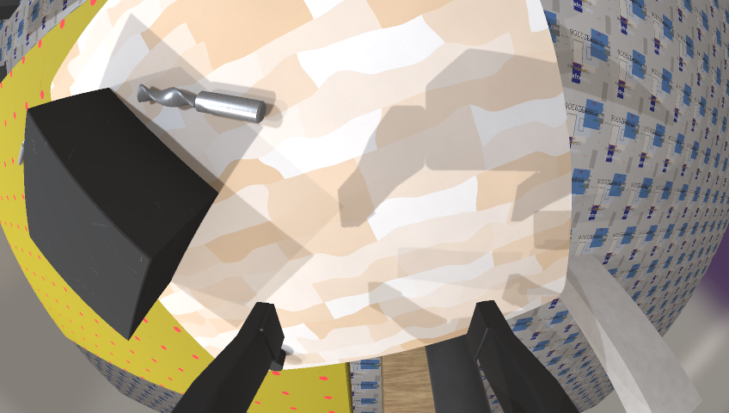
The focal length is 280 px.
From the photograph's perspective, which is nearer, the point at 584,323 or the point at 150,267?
the point at 150,267

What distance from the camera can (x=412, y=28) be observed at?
0.11 metres

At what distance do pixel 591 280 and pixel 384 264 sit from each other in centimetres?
140.8

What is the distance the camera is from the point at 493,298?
0.620ft

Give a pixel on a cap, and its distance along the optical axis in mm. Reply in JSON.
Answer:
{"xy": [278, 364], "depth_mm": 205}

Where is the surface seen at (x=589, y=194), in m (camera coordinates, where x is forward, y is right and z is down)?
(1.024, 1.088, -0.060)

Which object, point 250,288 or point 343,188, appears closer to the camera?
point 343,188

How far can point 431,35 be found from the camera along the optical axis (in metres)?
0.11

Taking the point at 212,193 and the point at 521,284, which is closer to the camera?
the point at 212,193

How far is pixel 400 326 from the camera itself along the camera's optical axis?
0.660 ft

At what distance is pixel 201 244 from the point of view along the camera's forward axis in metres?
0.17

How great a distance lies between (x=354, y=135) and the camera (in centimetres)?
13.7

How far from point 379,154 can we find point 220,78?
96mm

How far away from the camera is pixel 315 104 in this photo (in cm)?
13.0

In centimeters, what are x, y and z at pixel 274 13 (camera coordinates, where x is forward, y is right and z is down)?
(10.8, -4.5, -9.6)

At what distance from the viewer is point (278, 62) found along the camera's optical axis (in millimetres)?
120

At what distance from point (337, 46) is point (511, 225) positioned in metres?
0.15

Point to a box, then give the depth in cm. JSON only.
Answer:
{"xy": [108, 203], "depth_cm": 8.5}

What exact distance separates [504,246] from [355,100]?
0.431 feet
